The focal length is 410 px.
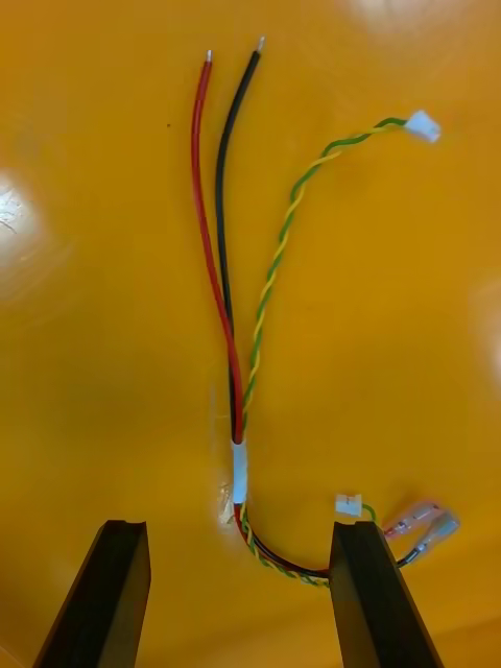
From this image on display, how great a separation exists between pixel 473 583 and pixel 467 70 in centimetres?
16.8

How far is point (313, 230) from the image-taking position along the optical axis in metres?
0.106

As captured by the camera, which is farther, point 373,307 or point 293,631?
point 293,631

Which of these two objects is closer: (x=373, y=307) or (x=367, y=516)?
(x=373, y=307)

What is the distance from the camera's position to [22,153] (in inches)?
3.95

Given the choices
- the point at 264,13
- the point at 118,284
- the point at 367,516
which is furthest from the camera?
the point at 367,516

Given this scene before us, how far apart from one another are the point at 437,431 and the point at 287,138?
0.317 feet

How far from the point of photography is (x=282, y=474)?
0.134m

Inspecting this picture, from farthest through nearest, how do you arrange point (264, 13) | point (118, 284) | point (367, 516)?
point (367, 516), point (118, 284), point (264, 13)

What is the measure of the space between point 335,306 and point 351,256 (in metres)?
0.014

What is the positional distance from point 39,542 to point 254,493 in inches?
3.21

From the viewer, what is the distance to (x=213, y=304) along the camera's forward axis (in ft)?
0.373

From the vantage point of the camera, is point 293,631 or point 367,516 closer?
point 367,516

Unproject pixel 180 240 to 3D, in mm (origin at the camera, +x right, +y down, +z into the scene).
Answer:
(-16, -24, 107)

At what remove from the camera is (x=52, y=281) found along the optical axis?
0.368ft

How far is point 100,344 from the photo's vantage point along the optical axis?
0.390 feet

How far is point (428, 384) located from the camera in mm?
122

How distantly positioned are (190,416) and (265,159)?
7.6cm

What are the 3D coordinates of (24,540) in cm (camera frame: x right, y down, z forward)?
(-7.9, 7.5, 14.8)

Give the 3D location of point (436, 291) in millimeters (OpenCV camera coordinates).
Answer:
(53, -11, 112)

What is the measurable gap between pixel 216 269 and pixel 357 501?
0.091 m

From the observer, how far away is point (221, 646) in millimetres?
168

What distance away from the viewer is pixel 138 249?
0.109 metres
